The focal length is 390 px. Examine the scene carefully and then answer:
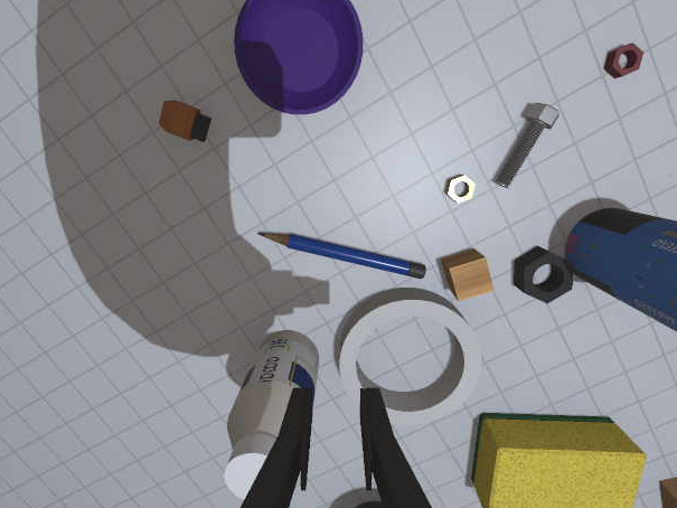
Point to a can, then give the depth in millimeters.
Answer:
[638,262], 202 millimeters

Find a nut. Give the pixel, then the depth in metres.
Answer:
(467, 191), 0.258 metres

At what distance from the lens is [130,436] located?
12.69 inches

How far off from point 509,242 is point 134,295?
10.91 inches

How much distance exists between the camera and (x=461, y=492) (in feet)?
1.081

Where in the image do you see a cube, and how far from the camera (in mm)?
(467, 274), 253 mm

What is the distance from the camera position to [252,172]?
263 millimetres

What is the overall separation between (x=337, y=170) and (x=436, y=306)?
0.113 meters

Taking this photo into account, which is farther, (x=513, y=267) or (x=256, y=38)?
(x=513, y=267)

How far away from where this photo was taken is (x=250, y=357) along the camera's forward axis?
30.0cm

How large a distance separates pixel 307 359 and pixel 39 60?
0.263 metres

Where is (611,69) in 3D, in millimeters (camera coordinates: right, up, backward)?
(167, 112, -237)

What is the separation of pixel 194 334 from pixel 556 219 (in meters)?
0.277

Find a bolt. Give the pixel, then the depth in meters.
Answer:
(533, 132), 0.241 meters

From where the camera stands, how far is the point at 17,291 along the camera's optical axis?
29.0 centimetres

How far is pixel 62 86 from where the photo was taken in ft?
0.823

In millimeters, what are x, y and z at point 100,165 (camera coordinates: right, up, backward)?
(-164, 61, -264)

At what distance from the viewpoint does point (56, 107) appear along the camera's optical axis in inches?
10.02

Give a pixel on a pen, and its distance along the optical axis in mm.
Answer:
(348,254), 266 mm

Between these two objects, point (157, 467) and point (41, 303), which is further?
point (157, 467)

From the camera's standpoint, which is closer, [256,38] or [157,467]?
[256,38]

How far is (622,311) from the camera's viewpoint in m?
0.283

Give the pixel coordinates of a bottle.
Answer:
[266, 403]
